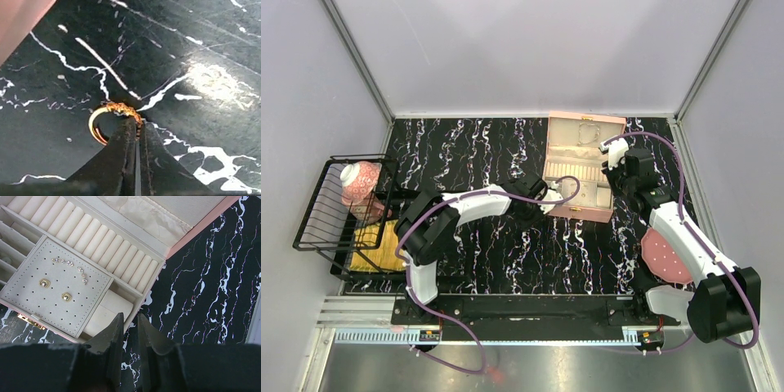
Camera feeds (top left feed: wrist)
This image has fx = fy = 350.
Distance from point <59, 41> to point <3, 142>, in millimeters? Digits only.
55

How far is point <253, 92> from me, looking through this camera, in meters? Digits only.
0.144

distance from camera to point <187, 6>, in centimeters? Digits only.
12.8

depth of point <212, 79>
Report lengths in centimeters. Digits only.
14.2

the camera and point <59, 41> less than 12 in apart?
Yes

